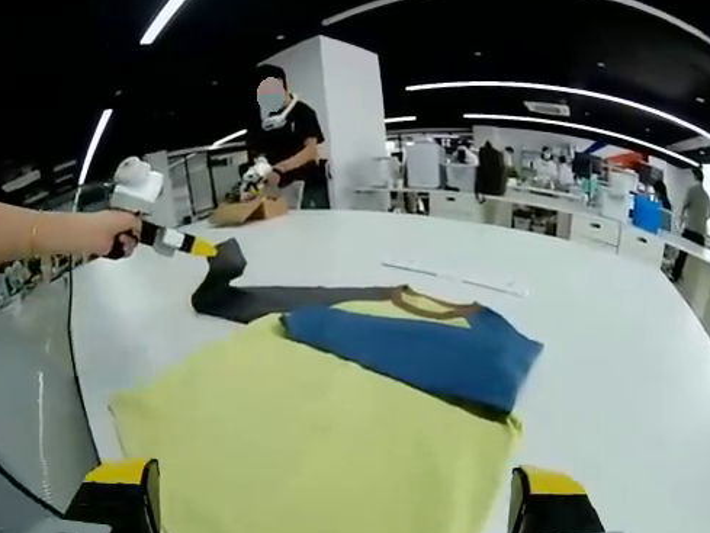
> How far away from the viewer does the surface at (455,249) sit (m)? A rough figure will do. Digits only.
0.71
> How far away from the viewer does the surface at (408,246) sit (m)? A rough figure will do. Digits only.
0.74
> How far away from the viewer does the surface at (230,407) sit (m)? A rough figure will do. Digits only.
0.24
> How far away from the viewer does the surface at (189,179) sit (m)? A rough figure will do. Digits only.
5.08
